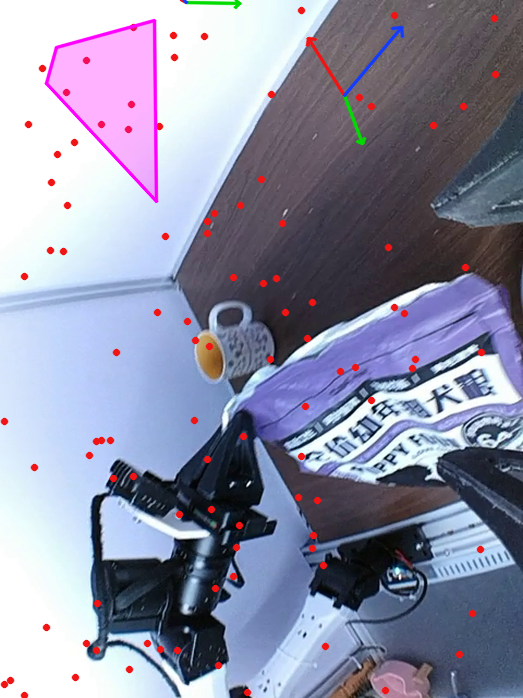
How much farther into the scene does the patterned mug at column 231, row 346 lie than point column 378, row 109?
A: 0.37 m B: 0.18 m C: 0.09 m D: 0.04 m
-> B
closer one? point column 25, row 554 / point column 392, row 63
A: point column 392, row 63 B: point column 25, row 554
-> A
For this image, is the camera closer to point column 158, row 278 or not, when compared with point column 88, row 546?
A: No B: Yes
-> A
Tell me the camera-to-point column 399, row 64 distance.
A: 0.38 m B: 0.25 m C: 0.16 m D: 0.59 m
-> A
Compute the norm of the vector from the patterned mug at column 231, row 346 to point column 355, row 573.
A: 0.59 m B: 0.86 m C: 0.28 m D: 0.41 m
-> D
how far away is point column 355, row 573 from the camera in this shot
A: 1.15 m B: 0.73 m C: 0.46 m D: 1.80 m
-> C
